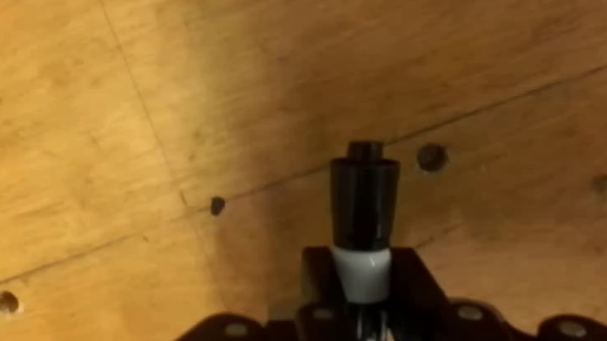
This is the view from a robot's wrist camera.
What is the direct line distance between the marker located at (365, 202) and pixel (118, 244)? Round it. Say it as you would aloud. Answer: ten centimetres
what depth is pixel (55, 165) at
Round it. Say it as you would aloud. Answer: twenty centimetres
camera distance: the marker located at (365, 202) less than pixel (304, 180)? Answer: yes
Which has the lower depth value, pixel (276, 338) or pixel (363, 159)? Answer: pixel (276, 338)
